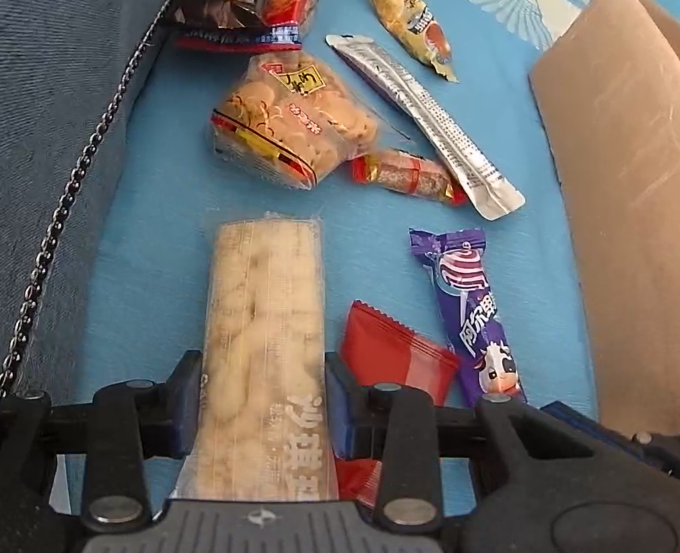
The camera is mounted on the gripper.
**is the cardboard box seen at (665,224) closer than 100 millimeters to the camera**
no

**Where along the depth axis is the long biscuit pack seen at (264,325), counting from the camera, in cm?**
Roughly 14.9 centimeters.

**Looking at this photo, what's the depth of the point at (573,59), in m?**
Estimated at 0.341 meters.

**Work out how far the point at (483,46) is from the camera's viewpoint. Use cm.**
The camera is 39.3 centimeters from the point at (483,46).

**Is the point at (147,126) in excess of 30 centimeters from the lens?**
no

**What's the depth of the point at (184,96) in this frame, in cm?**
Estimated at 24.6 centimeters.

